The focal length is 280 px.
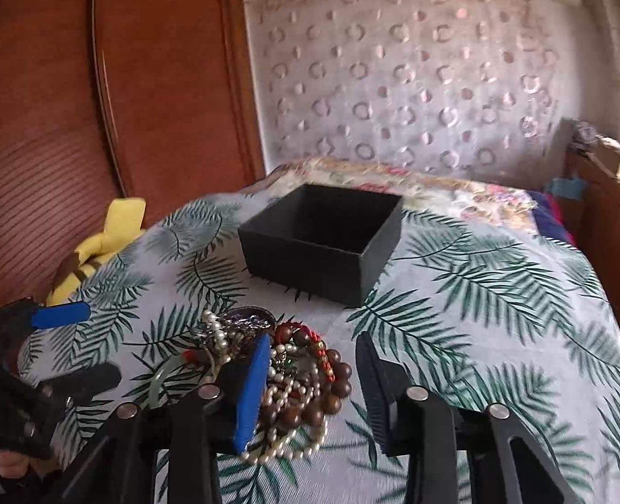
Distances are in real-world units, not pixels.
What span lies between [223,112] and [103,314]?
1.18 metres

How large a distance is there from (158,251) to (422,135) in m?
1.96

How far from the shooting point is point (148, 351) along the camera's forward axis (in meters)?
0.21

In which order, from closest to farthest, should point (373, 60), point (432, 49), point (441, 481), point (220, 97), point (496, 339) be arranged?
point (441, 481), point (496, 339), point (220, 97), point (432, 49), point (373, 60)

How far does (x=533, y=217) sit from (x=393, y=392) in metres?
1.23

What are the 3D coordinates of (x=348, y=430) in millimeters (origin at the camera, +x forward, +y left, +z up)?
(146, -24, -110)

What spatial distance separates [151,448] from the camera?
0.06 m

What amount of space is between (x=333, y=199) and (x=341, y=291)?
0.14 metres

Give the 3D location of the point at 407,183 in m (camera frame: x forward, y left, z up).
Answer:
(1.231, -0.452, 0.326)

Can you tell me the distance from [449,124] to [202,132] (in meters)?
1.61

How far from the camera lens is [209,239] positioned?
0.37m

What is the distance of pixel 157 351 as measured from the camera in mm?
212

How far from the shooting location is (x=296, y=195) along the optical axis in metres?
0.33

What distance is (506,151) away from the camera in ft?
5.04

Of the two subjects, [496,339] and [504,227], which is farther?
[504,227]

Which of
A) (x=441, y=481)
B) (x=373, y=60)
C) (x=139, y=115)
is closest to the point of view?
(x=441, y=481)

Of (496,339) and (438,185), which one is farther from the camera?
(438,185)

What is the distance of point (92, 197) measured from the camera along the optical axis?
0.70m

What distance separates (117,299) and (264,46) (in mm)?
2333

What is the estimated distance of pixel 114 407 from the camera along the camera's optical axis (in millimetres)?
161

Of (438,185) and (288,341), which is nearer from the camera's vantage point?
(288,341)

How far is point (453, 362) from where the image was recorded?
175 mm

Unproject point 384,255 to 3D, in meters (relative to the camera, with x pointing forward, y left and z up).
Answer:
(0.262, -0.071, -0.003)
